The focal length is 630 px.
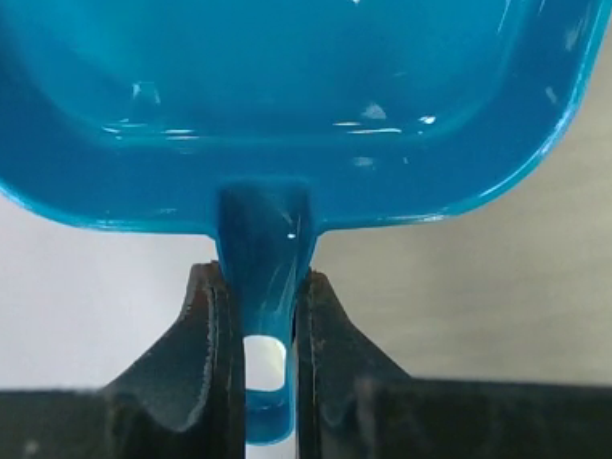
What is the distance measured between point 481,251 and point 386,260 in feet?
0.195

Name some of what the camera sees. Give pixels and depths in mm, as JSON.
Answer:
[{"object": "blue dustpan", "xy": [252, 10], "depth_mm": 120}]

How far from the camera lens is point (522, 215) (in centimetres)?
33.8

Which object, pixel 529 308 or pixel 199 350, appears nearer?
pixel 199 350

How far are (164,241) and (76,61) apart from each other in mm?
350

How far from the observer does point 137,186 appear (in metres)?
0.125

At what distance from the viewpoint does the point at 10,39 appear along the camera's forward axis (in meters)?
0.115

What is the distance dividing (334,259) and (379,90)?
0.928 ft

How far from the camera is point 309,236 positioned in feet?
0.403

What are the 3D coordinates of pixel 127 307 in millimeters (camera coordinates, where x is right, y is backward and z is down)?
(-122, -429, 53)

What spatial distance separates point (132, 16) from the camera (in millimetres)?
118

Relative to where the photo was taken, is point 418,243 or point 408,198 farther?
point 418,243

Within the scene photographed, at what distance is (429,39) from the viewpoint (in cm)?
12.5

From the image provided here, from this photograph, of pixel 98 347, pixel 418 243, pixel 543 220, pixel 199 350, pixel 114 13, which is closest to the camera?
pixel 199 350

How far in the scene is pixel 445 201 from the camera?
0.395 feet

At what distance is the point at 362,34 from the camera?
4.88 inches

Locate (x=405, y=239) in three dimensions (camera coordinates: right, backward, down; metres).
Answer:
(0.059, -0.378, 0.006)

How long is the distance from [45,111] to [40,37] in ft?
0.047
